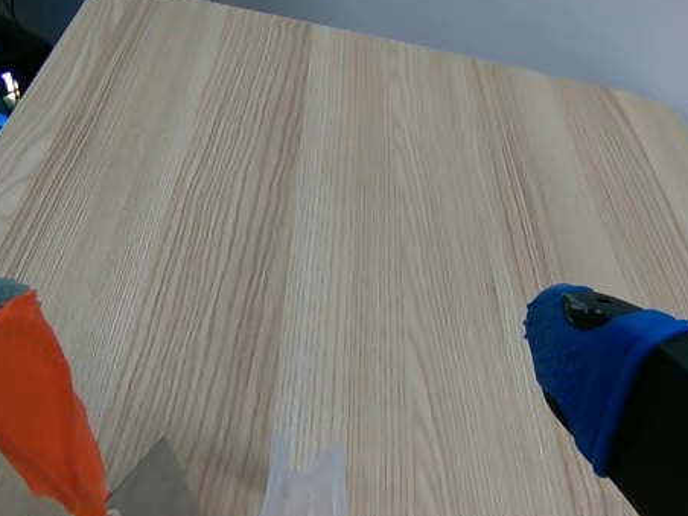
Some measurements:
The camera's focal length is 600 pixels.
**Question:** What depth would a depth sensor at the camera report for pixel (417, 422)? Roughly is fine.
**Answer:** 13 in

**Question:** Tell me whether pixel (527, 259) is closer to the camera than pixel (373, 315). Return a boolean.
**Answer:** false

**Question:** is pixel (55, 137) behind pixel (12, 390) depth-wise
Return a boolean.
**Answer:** true

